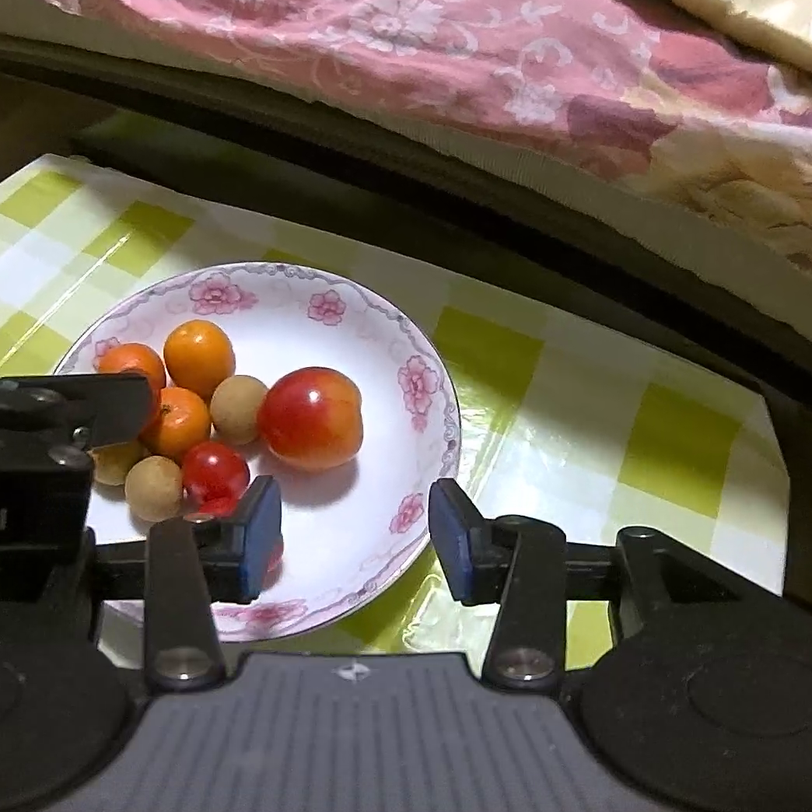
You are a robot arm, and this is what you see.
Estimate the big red fruit @ (311, 412)'s real width, not how big it looks in the image. (Unit: centimetres)
=> 4.2
Estimate how far the cherry tomato @ (216, 471) lies from the pink flowered cover @ (588, 71) in the physical scene. (Unit: centimetres)
=> 22.0
Distance, the big red fruit @ (311, 412) to the floral plate @ (355, 521), in centimetres?
=> 4.7
